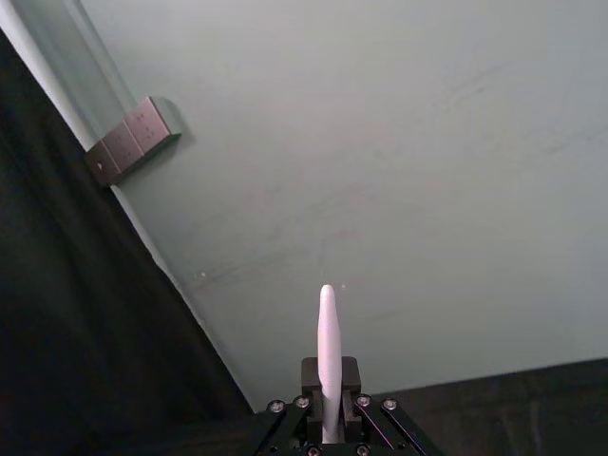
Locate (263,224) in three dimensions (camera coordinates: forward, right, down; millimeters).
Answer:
(810, -86, -9)

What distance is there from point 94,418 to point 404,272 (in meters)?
0.752

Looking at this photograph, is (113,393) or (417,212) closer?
(417,212)

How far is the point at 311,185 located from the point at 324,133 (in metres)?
0.105

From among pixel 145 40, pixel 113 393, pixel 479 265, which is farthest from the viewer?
pixel 113 393

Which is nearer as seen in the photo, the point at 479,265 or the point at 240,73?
the point at 479,265

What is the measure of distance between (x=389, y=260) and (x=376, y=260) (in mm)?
24

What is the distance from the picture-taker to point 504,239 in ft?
2.108

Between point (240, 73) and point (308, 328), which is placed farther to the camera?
point (308, 328)

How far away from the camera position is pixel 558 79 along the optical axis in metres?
0.545

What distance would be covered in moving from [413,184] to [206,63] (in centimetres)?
46.6

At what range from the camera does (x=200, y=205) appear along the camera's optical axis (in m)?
0.855

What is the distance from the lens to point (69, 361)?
2.688ft

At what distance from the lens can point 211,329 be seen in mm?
977

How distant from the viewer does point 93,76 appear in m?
0.841

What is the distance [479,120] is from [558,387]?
41.5cm

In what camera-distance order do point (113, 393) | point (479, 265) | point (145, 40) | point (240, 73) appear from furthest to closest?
point (113, 393)
point (145, 40)
point (240, 73)
point (479, 265)

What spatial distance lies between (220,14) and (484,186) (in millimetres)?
567

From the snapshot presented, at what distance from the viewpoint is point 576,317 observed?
642 mm

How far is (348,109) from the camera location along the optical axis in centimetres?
66.8

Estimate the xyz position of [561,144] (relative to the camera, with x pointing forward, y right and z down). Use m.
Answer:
(0.569, 0.397, -0.129)

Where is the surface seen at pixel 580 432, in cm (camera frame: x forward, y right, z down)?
(29.3, 21.8, 16.1)

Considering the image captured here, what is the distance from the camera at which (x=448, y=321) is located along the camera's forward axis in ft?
2.388
